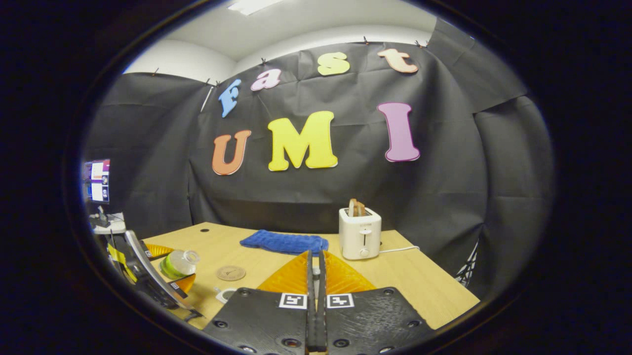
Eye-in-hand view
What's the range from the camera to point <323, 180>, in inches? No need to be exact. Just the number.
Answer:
28
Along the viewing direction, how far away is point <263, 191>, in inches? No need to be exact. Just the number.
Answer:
31
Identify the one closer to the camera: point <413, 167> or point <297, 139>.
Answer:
point <413, 167>
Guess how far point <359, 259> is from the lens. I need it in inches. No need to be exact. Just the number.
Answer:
18
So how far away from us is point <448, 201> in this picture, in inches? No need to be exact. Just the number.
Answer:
20
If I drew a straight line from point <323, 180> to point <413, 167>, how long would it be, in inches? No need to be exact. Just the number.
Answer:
16
